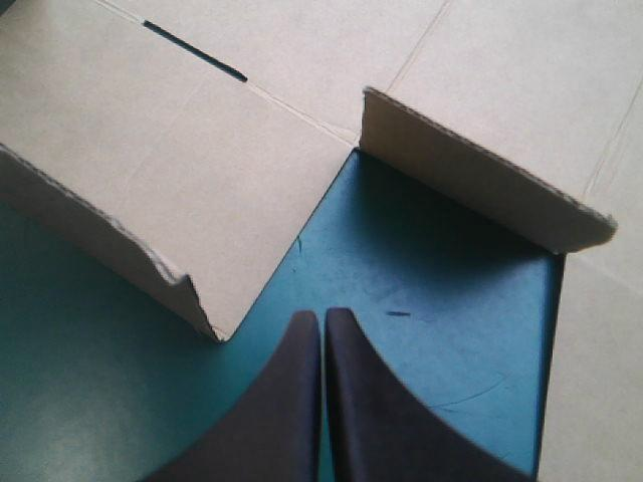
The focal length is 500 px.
Could you estimate how far the side panel @ (x=201, y=171) is from the camera? Roughly is fine.

Maybe 22 centimetres.

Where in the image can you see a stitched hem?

There isn't a stitched hem in this view.

How far do you reckon the surface at (x=131, y=319) is from the surface at (x=249, y=295)? Roughly is fine.

Straight line: 5 centimetres.

